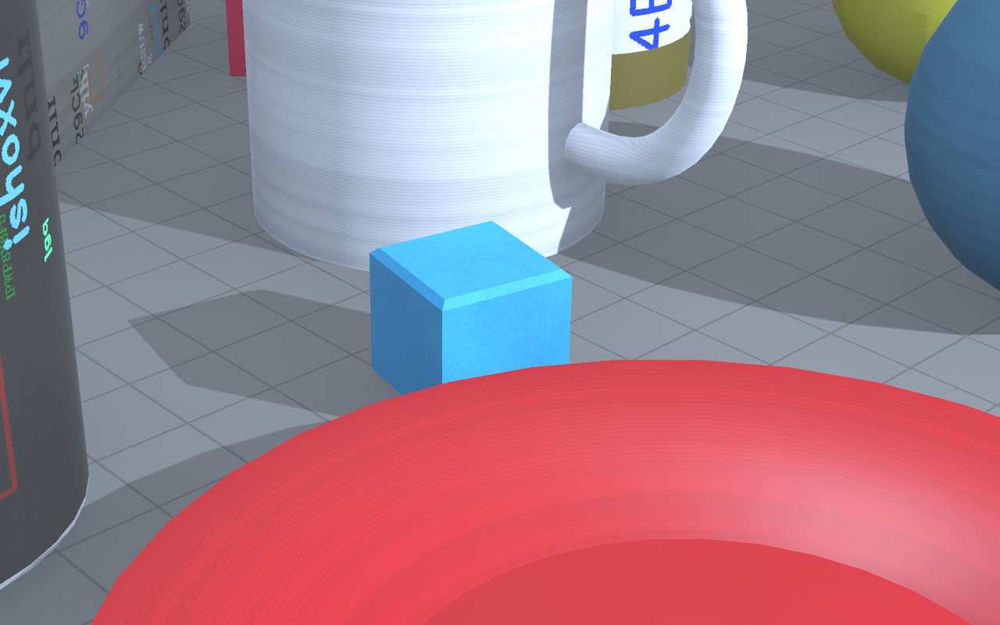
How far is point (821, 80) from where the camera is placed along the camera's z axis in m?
0.471

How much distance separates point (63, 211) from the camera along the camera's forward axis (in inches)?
15.26

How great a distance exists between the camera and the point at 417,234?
1.172 feet

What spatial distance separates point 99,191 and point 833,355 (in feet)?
0.563

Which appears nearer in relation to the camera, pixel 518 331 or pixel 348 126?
pixel 518 331

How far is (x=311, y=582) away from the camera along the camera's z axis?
9.81 inches

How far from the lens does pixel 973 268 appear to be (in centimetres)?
34.1

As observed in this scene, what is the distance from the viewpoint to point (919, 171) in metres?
0.338

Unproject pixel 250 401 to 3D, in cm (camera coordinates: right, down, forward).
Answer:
(-4.5, 1.6, 31.5)

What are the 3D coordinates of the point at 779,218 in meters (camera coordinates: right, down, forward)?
(0.062, -0.021, 0.390)

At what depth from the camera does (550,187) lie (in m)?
0.363

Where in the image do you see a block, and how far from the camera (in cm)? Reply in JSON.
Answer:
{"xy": [465, 308], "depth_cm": 29.5}

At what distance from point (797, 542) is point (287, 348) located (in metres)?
0.111

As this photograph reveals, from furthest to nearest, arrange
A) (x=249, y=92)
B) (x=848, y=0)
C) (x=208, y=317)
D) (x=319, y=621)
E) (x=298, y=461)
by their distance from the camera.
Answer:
(x=848, y=0) > (x=249, y=92) > (x=208, y=317) > (x=298, y=461) > (x=319, y=621)

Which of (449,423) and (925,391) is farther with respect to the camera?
(925,391)

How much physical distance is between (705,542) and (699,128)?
10.1 cm

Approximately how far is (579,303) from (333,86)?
65mm

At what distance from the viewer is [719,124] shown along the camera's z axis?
341mm
